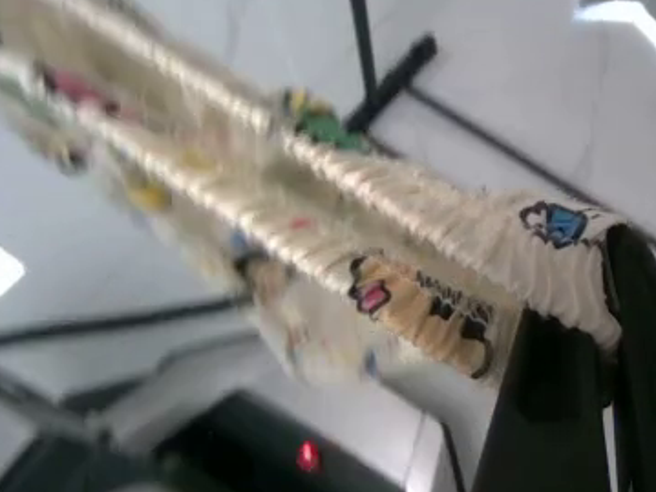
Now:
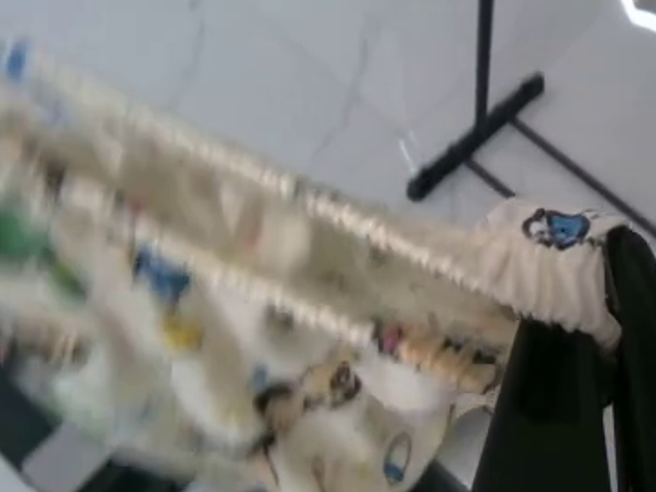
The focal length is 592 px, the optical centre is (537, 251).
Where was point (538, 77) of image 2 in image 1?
[428, 38]
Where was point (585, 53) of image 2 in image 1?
[477, 7]
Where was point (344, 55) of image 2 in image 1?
[210, 32]
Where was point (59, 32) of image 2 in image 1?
out of view
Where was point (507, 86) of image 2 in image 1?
[396, 51]
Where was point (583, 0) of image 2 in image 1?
out of view
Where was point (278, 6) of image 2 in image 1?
out of view
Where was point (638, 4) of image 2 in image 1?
out of view
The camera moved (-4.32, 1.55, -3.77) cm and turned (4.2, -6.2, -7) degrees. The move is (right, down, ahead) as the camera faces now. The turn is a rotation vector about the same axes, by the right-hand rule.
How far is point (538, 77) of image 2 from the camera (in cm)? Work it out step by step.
Same point in image 1: (428, 38)
Lens distortion: small
Corrected for the turn = (428, 38) rotated by (-4.2, 6.2, 7) degrees = (518, 81)
Disparity in x = 518 − 538 = -20 px
Pixels from centre = 518 − 537 = -19 px
Depth = (focal length × move right − pixels from centre × move ahead) ÷ disparity = (592 × (-4.32) − (-19) × (-3.77)) ÷ (-20) = (-2557.44 − 71.63) ÷ (-20) = -2629.07 ÷ (-20) = 131.5 cm
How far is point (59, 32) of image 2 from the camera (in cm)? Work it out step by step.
Same point in image 1: out of view, so can't triangulate
Depth by eye ≈ 122.6 cm
